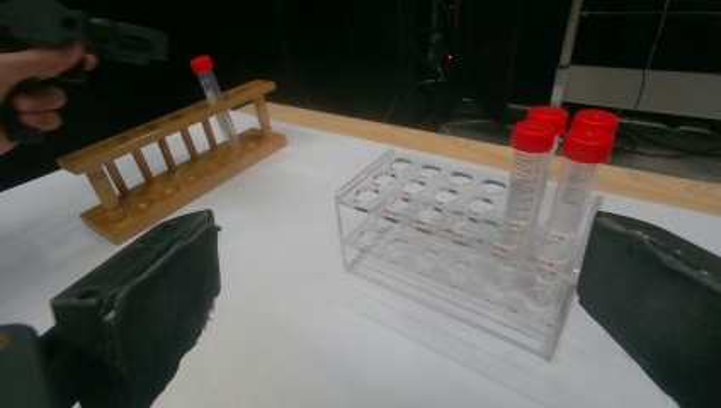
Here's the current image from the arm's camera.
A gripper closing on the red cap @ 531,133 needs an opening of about 2.1 cm.
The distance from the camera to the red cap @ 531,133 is 18.8 cm.
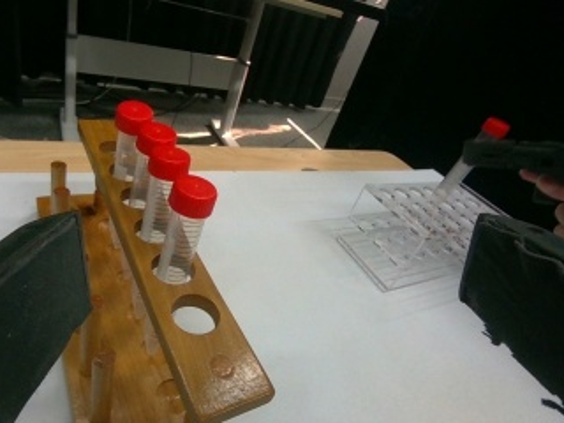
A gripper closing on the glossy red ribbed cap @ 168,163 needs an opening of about 2.0 cm.
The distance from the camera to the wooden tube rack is 15.0 cm.
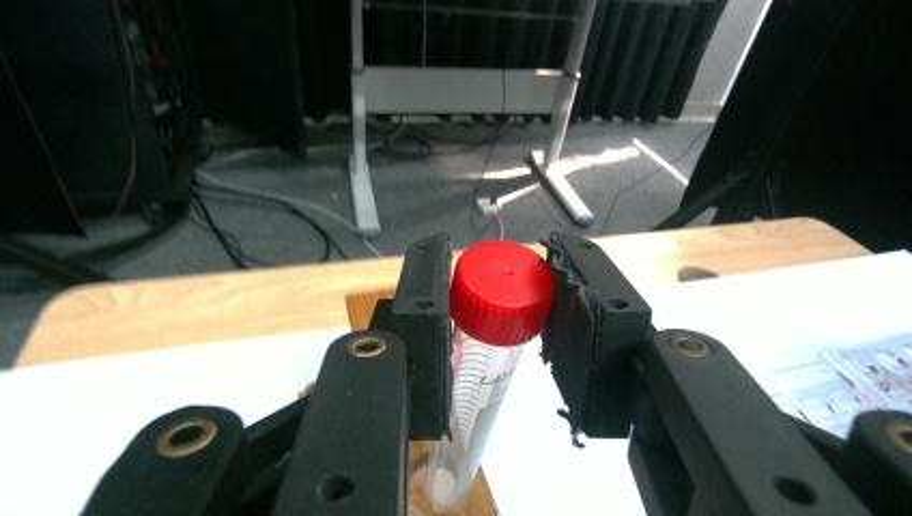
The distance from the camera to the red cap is 8.5 cm.
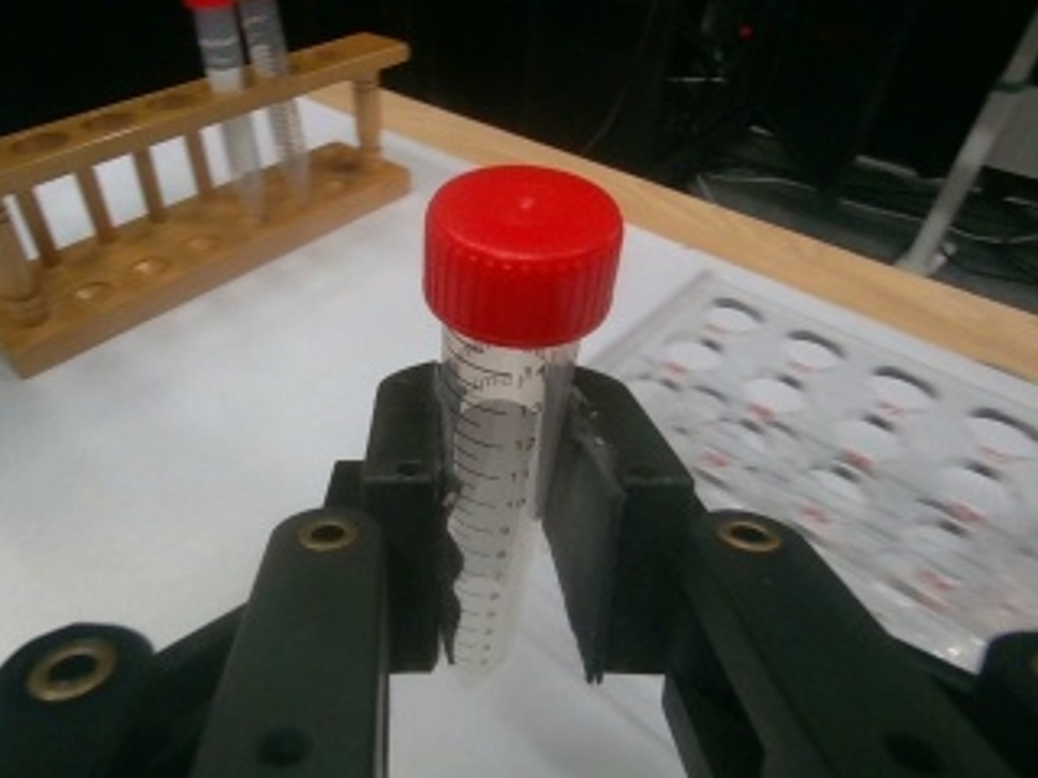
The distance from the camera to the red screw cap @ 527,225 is 5.8 cm.
